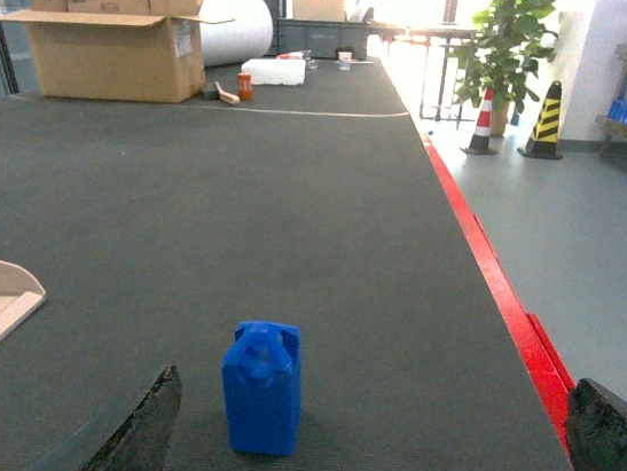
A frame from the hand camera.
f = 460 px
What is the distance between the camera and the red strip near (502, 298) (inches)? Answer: About 20.4 in.
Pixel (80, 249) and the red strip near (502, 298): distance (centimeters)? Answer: About 53.1 cm apart.
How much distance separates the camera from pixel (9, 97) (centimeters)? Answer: Around 150.0 cm.
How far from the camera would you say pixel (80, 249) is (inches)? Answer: Close to 23.9 in.
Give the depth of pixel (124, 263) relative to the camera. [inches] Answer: Depth: 22.7 in.
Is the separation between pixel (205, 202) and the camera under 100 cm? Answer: yes
